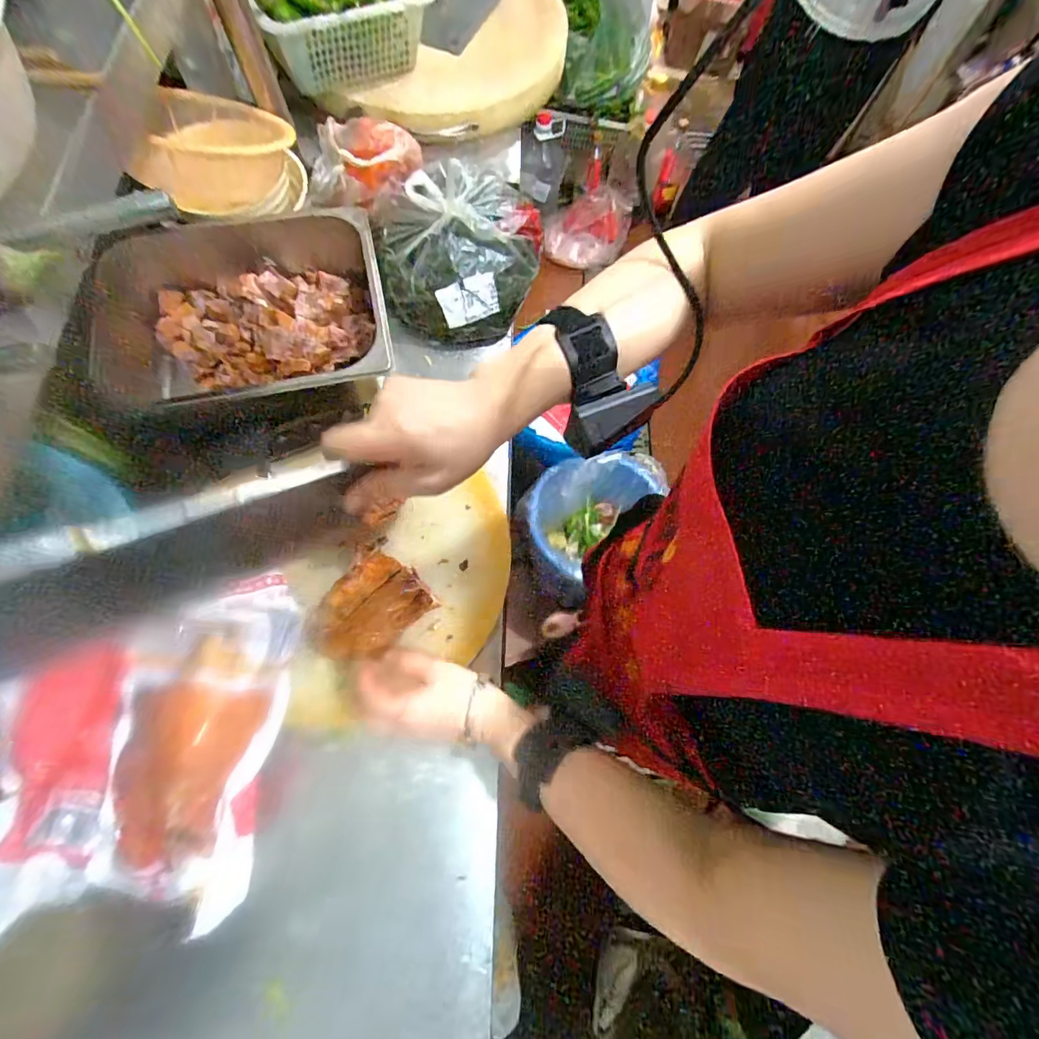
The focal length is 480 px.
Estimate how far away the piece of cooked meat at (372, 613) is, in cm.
48.0
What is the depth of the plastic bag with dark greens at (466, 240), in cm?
61.5
